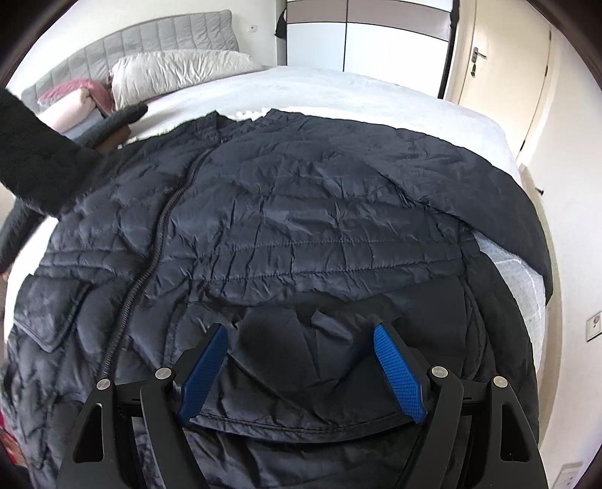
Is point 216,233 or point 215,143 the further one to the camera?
point 215,143

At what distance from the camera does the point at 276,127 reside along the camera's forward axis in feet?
1.104

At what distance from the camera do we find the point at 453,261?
0.553 ft

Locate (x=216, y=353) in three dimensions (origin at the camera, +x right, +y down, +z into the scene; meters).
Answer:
(-0.038, 0.039, 0.094)

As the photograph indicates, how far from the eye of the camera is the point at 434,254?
0.173 metres

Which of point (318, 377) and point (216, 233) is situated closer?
point (318, 377)

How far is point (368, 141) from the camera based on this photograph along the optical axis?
28.1 centimetres

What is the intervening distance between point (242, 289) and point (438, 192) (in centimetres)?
22.3

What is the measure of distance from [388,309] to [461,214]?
6.25 inches

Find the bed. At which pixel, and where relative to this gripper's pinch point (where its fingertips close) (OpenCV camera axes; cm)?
(339, 94), offset (11.6, -58.1, 46.6)

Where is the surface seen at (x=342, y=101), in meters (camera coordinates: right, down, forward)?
(0.115, -0.472, 0.547)

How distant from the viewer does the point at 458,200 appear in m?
0.212

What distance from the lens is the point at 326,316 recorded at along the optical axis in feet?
0.414

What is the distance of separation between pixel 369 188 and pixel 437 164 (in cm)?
12.6

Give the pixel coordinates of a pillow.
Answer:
(177, 72)

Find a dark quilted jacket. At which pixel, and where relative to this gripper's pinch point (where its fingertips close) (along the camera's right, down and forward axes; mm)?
(301, 211), offset (-2, -83, 70)

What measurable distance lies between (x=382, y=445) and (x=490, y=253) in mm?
224

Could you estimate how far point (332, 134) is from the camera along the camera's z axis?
295 mm

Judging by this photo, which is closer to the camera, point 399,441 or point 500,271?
point 399,441

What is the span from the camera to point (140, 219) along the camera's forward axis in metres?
0.202
